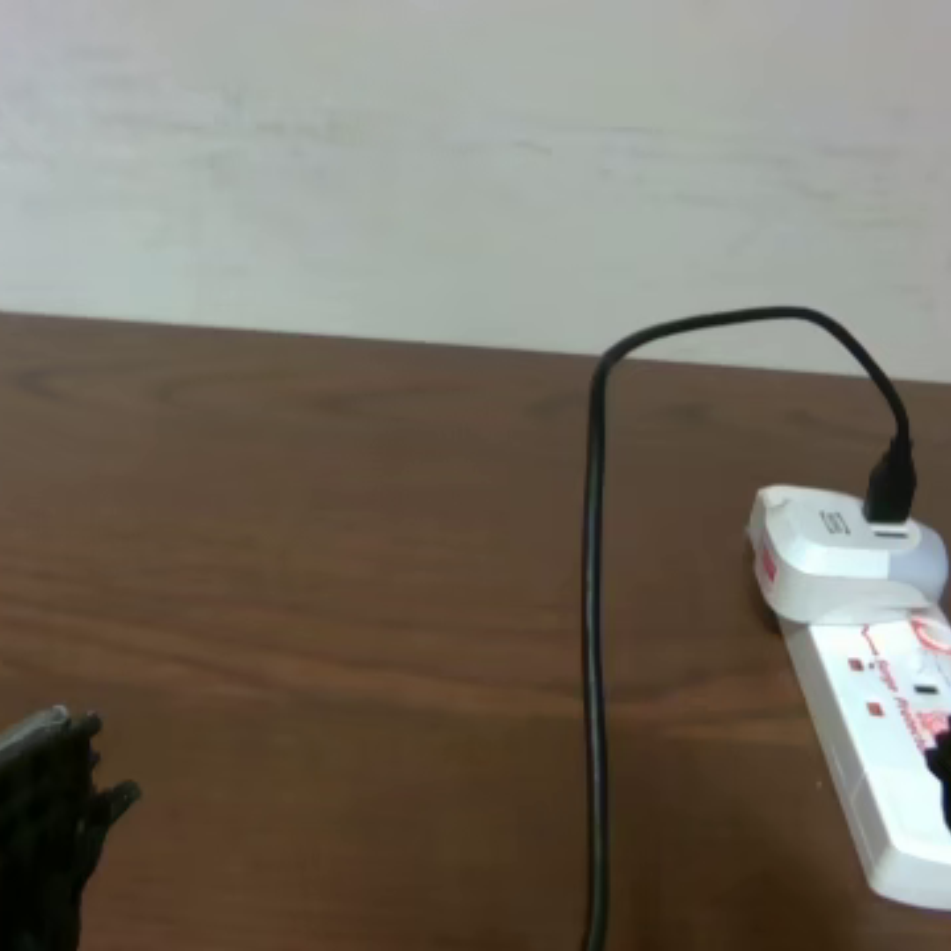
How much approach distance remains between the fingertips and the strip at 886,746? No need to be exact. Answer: The fingertips would draw even with the strip at 886,746 after a forward move of 15 cm.
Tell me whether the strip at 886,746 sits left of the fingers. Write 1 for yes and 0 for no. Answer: 0
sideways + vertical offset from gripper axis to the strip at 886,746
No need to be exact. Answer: The alignment correction needed for the strip at 886,746 in the tool frame is 13 cm right and 13 cm down.
